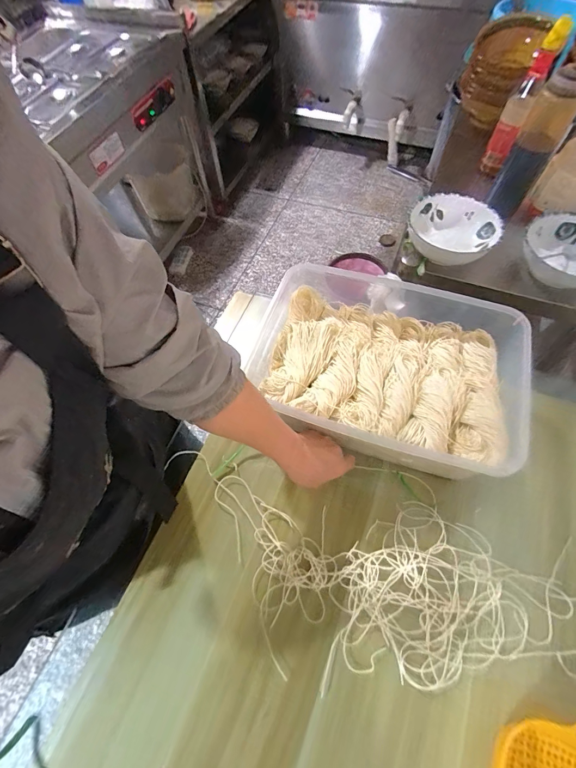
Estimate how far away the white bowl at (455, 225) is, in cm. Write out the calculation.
Edge pixels: (406, 229), (503, 229)
Physical span: about 19.2 cm
Span in pixels = 503 - 406 = 97 px
Focal length: about 340 px
Depth = focal length * physical span / span in pixels = 340 * 19.2 / 97 = 67.3 cm
